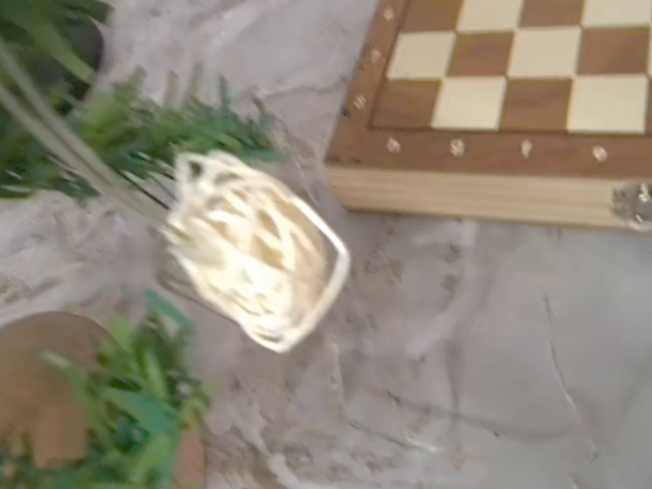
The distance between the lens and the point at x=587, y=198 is 9.3 in.
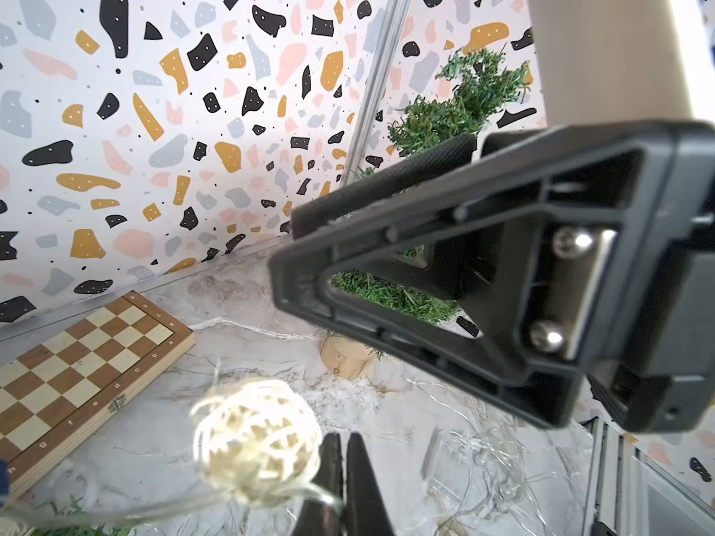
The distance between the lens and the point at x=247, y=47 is 17.7 in.
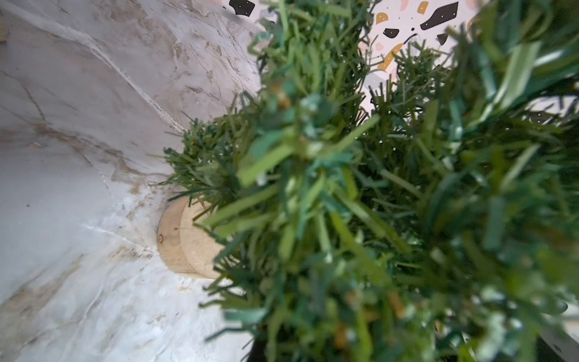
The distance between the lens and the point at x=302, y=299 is 2.1 in.
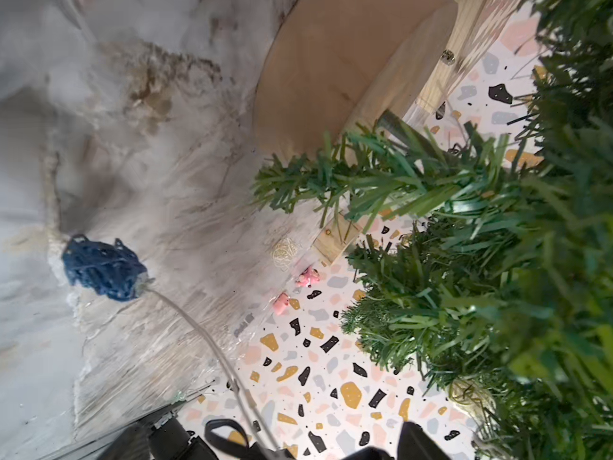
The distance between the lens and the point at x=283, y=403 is 32.4 in.
